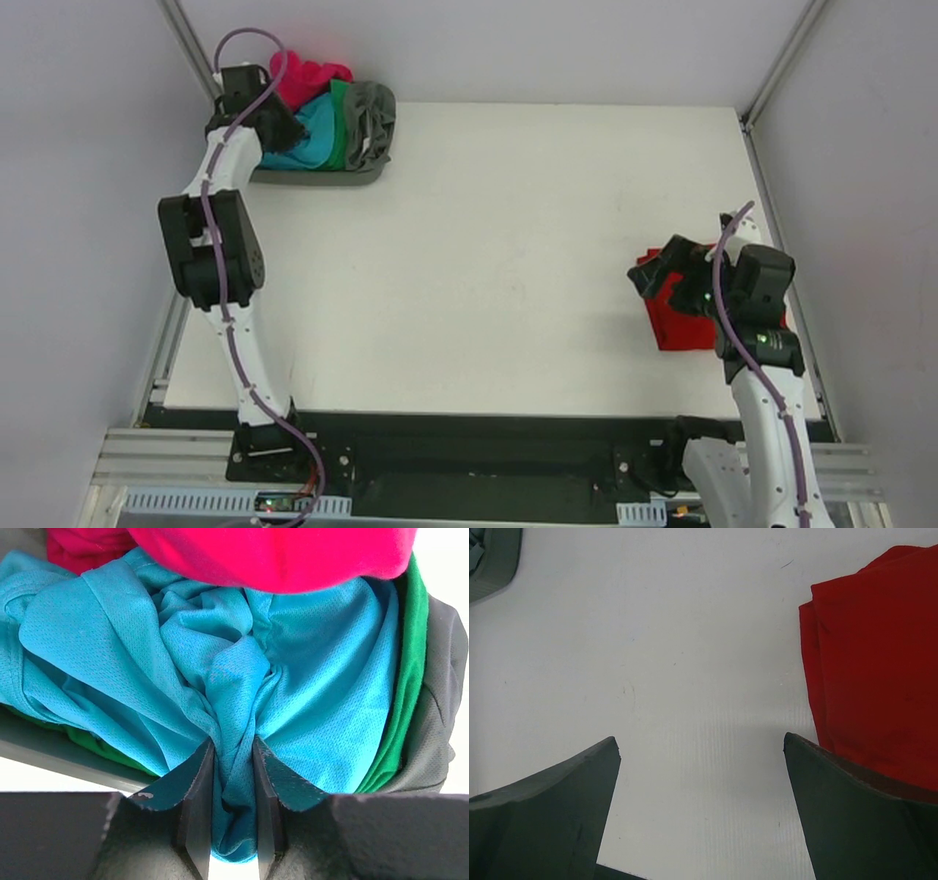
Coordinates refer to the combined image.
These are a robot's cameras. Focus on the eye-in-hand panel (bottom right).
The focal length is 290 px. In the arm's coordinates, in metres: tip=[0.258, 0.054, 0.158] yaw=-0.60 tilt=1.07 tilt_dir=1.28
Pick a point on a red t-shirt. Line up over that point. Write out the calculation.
Red t-shirt: at (879, 660)
Where the gripper would land: (776, 740)
Offset right in the picture ≈ 0.088 m
Offset up in the picture ≈ 0.060 m
Picture right, in the arm's axes = (cos(yaw), sin(yaw)) = (cos(-0.60), sin(-0.60)) = (0.825, -0.565)
Picture up, in the arm's axes = (-sin(yaw), cos(yaw)) = (0.565, 0.825)
Move = offset right × picture right + offset up × picture up = 0.088 × (0.825, -0.565) + 0.060 × (0.565, 0.825) = (0.106, 0.000) m
Target = tip + move = (0.258, 0.054) + (0.106, 0.000) = (0.364, 0.054) m
Distance to move = √(0.106² + 0.000²) = 0.106 m
Lined up before moving (within 0.02 m)? 0.106 ≥ 0.02, so no
